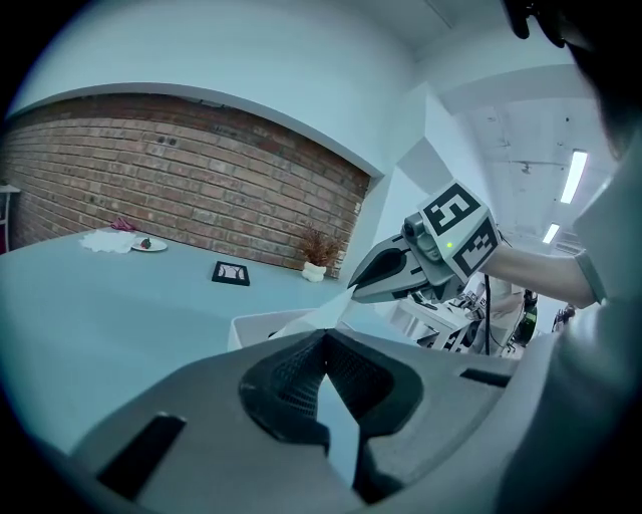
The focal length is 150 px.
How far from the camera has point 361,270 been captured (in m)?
0.217

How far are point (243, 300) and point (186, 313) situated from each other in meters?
0.144

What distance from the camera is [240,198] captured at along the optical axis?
2.060 feet

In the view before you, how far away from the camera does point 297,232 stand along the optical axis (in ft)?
2.561

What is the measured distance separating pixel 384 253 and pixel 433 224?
0.264 feet

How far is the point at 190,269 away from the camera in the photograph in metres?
0.377

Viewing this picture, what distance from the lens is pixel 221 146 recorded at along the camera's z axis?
0.527m

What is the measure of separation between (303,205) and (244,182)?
310 millimetres

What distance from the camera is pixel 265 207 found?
2.248ft

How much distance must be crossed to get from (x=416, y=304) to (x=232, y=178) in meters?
1.251

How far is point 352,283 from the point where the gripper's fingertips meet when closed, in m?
0.108

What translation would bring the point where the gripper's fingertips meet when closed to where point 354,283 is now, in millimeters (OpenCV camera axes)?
(38, -14, 101)

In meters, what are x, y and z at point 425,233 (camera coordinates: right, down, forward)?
(0.125, -0.027, 0.161)

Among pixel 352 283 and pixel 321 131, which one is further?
pixel 321 131

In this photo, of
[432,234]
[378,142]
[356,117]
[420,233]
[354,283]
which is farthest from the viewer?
[378,142]

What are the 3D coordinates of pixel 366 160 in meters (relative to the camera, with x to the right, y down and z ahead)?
(0.232, -0.500, 0.697)

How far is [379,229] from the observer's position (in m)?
0.758

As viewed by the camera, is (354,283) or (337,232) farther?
(337,232)

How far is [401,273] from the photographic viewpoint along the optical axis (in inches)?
6.73

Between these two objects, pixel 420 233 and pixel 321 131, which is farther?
pixel 321 131

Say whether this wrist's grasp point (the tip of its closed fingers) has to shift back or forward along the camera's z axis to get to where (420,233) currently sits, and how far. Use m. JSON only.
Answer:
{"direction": "forward", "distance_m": 0.054}

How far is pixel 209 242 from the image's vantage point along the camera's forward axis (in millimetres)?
609

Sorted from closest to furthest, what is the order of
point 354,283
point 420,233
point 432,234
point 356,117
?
point 432,234, point 420,233, point 354,283, point 356,117

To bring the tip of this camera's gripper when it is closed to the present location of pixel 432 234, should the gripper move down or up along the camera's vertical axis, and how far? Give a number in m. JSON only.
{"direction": "up", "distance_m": 0.076}

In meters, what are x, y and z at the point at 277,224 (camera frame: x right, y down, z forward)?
(-0.223, -0.157, 0.729)

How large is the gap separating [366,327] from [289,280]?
0.352 meters

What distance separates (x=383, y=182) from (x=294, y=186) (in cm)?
49.3
